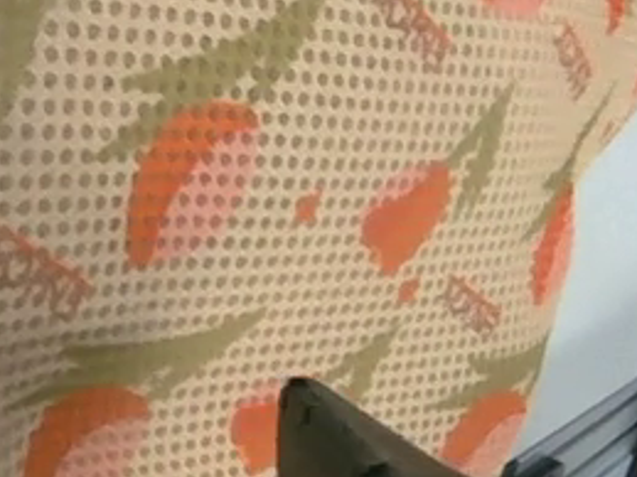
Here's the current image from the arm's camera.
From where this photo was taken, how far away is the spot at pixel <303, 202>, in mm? Its depth is about 181 millimeters.
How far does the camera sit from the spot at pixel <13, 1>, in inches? The camera is 5.3 inches from the spot at pixel <13, 1>.
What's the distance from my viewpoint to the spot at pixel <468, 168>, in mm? The depth is 214 millimeters.
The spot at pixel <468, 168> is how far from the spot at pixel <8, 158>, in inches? Close to 4.1 inches.
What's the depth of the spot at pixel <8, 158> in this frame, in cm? About 13.5 centimeters from the camera.
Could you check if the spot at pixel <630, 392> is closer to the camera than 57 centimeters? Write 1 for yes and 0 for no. 0
